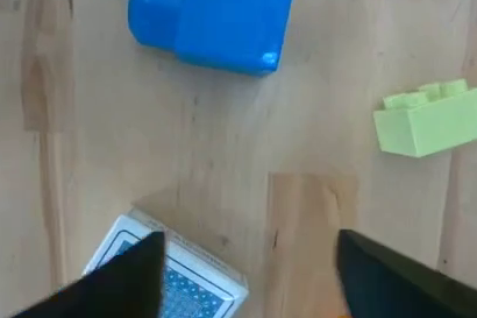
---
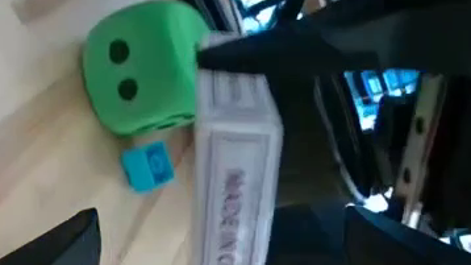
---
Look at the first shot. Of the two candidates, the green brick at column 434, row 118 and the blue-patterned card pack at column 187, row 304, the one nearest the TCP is the blue-patterned card pack.
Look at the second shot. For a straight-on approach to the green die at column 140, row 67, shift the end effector 4.7cm left and 1.2cm up.
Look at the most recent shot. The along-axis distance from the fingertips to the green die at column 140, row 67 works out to 19.5cm.
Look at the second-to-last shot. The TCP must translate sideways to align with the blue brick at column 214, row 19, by 1.2cm left.
